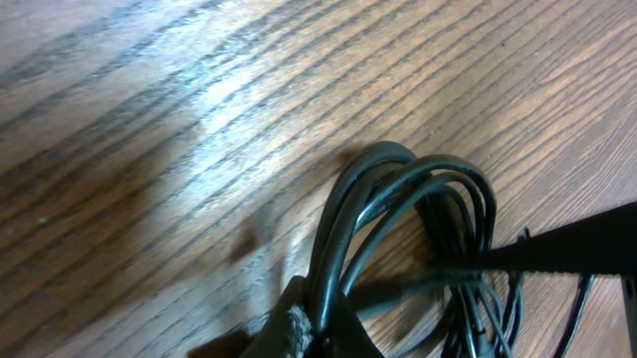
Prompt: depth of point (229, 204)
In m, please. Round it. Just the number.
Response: 0.10

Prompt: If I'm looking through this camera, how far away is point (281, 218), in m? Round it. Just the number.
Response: 0.11

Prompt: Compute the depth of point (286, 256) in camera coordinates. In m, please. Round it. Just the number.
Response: 0.12

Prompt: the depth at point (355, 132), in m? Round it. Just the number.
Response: 0.13

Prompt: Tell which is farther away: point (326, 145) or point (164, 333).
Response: point (326, 145)

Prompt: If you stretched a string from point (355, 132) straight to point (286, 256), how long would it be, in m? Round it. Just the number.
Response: 0.05

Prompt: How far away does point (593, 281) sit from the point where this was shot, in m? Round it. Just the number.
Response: 0.26

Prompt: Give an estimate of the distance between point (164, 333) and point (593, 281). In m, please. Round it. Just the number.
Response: 0.32

